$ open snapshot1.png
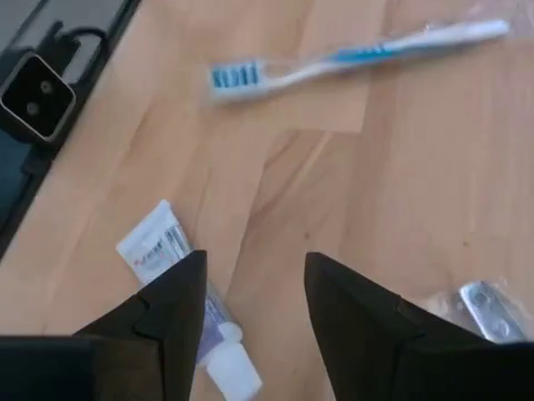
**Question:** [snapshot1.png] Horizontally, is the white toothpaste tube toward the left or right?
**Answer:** left

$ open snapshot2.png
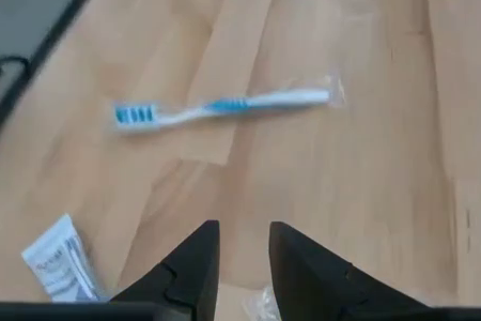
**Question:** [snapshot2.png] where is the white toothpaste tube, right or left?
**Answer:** left

